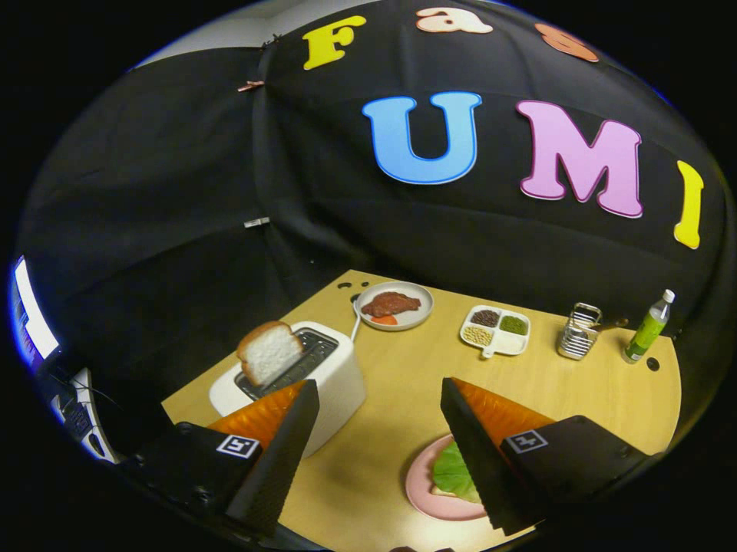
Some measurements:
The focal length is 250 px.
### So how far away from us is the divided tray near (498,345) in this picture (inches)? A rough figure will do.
18 inches

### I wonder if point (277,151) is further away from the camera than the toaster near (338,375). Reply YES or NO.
YES

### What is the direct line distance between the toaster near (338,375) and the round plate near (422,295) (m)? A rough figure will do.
0.45 meters

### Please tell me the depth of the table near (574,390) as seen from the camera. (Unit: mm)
306 millimeters

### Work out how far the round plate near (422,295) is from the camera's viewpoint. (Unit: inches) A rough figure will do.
27 inches

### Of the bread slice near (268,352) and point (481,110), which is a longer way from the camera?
point (481,110)

